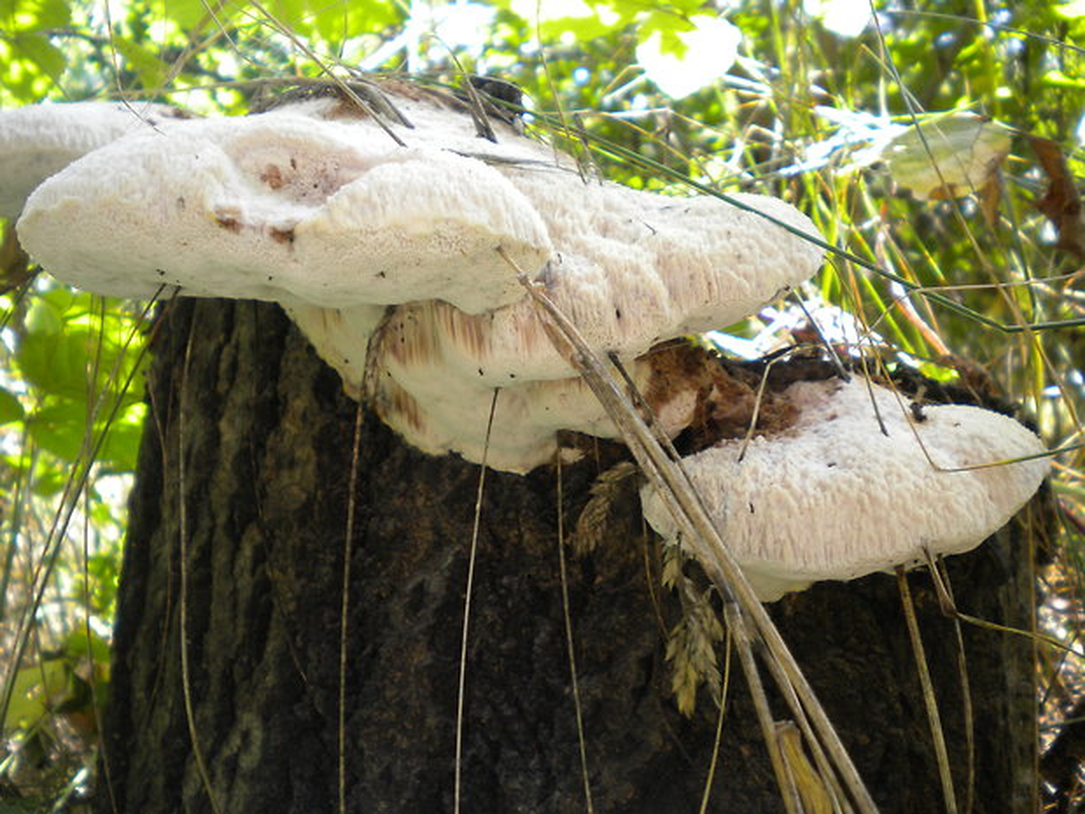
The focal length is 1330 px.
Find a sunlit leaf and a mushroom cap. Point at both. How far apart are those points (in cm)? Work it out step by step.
Sunlit leaf: pixel (947, 154), depth: about 60.5 cm
Mushroom cap: pixel (282, 217), depth: about 39.8 cm
Offset in the image plane: about 26.8 cm
Depth offset = 60.5 - 39.8 = 20.7 cm
Total distance = sqrt(offset in the image plane^2 + depth offset^2) = sqrt(26.8^2 + 20.7^2) = 33.9 cm
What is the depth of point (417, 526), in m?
0.534
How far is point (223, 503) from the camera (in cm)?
57.1
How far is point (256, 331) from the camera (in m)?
0.577
